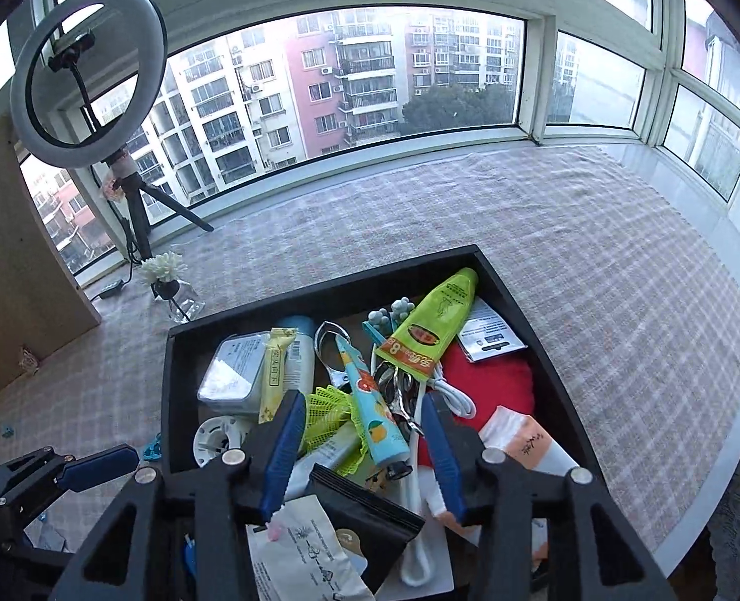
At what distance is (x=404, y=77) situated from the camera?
0.460m

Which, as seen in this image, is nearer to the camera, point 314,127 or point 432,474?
point 432,474

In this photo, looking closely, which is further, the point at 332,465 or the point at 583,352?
the point at 583,352

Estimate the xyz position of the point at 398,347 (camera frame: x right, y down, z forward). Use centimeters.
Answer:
(2.2, 3.5, 23.3)

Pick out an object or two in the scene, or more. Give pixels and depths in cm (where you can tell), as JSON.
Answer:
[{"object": "green tube", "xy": [432, 324], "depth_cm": 25.5}, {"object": "tripod", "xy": [134, 203], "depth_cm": 31.3}, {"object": "wooden panel", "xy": [3, 262]}, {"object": "teal patterned tube", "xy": [372, 410], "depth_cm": 19.2}, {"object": "black tray", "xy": [322, 288], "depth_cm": 29.8}]

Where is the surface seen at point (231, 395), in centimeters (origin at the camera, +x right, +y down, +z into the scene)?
(-10.5, 7.1, 21.2)

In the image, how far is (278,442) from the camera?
8.3cm

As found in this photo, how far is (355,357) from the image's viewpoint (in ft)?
0.772

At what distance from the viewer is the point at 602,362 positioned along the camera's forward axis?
0.880 feet

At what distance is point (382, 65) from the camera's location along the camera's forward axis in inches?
16.98

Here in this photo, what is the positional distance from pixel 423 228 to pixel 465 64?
0.394m

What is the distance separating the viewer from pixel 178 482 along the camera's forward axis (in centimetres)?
6.1

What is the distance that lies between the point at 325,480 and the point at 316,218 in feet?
1.196

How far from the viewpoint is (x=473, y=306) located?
0.292 meters

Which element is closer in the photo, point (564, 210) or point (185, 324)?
point (185, 324)

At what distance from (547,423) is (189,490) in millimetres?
262

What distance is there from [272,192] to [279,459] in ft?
1.625

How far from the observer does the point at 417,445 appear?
7.69 inches
